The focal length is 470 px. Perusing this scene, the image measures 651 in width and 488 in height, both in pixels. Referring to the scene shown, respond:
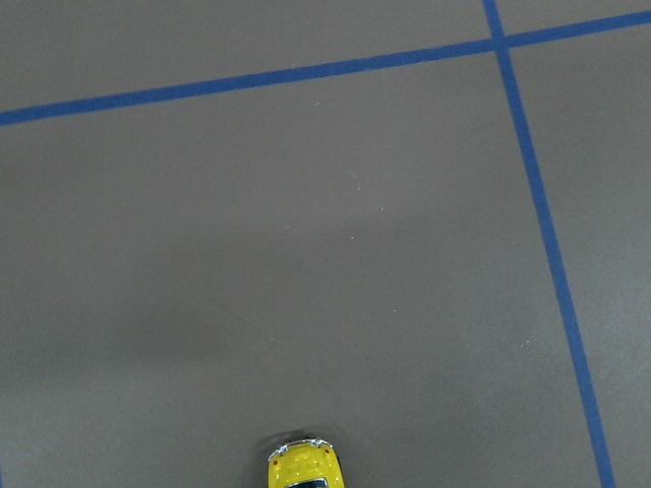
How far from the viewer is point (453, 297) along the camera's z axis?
329 mm

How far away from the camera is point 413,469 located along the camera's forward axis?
0.32 meters

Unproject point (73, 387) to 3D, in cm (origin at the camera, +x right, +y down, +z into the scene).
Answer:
(-16.7, 9.7, 31.0)

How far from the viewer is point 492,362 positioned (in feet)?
1.07

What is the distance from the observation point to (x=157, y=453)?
309mm

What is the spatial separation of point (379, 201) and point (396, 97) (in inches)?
3.06

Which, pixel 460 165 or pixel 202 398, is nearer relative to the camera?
pixel 202 398

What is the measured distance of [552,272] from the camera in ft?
1.10

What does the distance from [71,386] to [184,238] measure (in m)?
0.12

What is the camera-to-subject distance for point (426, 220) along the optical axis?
33.3 cm

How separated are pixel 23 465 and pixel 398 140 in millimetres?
333

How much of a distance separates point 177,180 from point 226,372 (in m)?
0.14

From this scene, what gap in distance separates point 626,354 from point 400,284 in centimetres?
16.8

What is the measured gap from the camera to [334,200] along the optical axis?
331 mm

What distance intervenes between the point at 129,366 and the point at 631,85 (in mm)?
415

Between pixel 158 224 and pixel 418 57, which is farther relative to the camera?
pixel 418 57

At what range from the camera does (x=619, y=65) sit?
35.2 centimetres

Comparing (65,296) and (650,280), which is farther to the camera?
(650,280)

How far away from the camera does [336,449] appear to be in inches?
12.41

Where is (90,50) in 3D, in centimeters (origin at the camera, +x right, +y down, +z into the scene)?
(-16.6, -13.6, 33.0)

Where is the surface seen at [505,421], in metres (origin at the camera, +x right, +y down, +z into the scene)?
(0.123, 0.123, 0.323)
